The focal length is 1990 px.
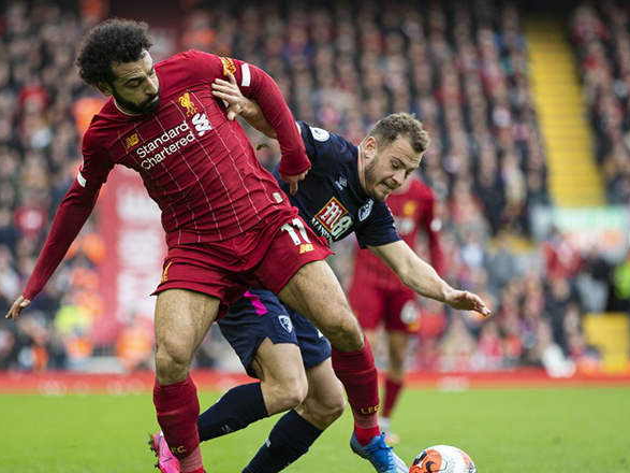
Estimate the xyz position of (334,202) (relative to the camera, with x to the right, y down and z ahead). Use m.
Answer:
(0.11, -0.19, 11.43)

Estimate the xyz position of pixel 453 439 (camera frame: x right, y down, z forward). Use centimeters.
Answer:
(119, 174, 1713)

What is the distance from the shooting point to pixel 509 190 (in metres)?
41.2

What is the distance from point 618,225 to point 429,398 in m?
15.4

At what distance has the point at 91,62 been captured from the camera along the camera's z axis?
9.65 meters

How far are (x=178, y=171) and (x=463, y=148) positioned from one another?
32.4m

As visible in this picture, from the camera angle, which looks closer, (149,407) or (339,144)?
(339,144)

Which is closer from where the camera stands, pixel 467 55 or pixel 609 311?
pixel 609 311

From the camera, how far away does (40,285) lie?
36.2 feet

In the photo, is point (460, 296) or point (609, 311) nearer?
point (460, 296)

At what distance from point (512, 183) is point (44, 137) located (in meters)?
9.77

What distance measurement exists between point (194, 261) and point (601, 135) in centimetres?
3654

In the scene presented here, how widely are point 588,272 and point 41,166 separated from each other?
10985 millimetres

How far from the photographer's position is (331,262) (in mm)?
35605

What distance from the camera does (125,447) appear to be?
630 inches

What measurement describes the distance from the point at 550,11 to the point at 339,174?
45.2 m

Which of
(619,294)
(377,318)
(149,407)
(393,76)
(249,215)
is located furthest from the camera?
(393,76)

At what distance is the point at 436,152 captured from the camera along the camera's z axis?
41.6m

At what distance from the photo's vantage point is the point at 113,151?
10225 millimetres

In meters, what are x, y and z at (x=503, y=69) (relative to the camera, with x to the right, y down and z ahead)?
(4.58, -4.05, 48.25)

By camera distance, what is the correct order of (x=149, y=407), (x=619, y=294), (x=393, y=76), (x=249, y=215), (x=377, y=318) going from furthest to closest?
(x=393, y=76), (x=619, y=294), (x=149, y=407), (x=377, y=318), (x=249, y=215)

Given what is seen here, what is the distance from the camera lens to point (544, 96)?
169 feet

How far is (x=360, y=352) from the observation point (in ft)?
35.4
